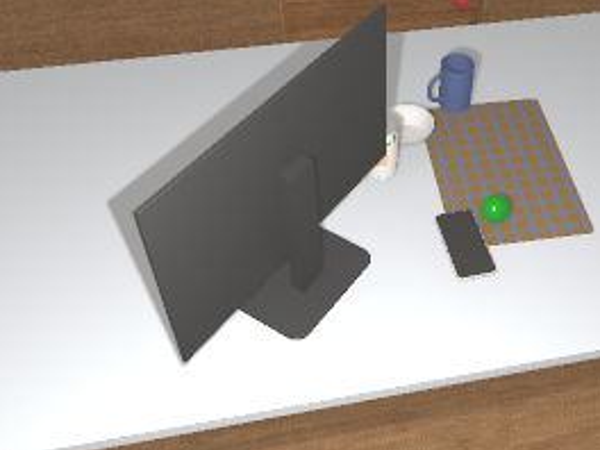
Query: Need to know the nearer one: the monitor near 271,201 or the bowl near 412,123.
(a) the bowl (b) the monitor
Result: b
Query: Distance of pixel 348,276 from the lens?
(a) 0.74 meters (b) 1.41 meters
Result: b
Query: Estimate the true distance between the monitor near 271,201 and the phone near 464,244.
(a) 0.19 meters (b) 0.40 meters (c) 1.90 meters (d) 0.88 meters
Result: b
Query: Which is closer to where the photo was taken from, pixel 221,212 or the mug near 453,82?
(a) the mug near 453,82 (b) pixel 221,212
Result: b
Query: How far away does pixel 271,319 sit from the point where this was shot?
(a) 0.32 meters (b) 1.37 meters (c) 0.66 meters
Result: b
